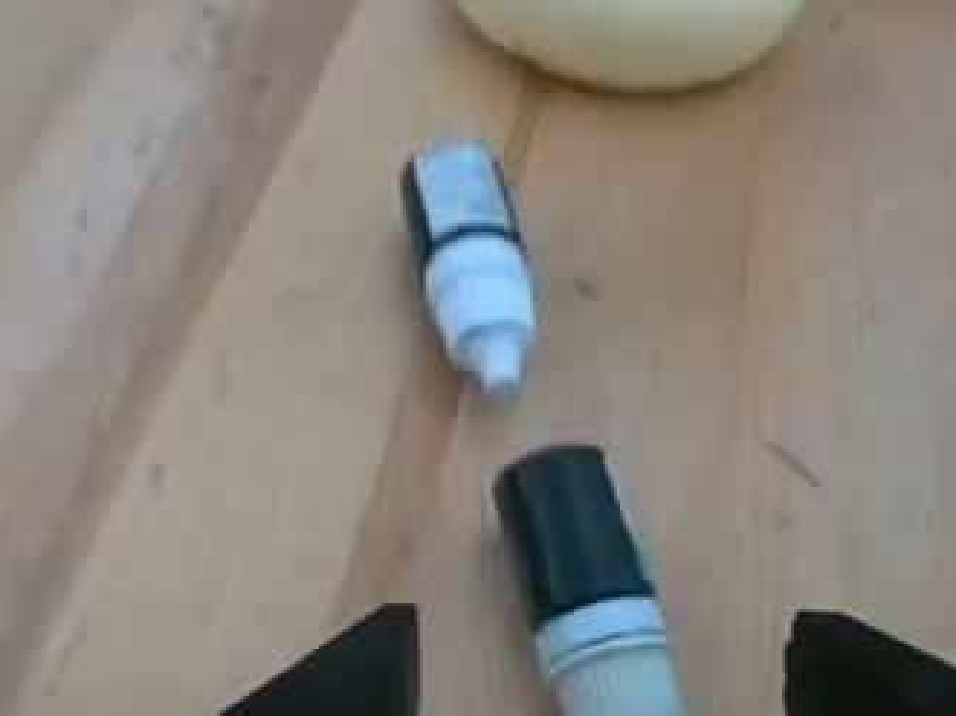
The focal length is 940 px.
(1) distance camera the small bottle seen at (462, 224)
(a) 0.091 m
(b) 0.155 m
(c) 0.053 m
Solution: b
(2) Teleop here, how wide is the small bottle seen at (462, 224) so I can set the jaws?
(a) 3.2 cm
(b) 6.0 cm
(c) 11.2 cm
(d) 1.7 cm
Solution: d
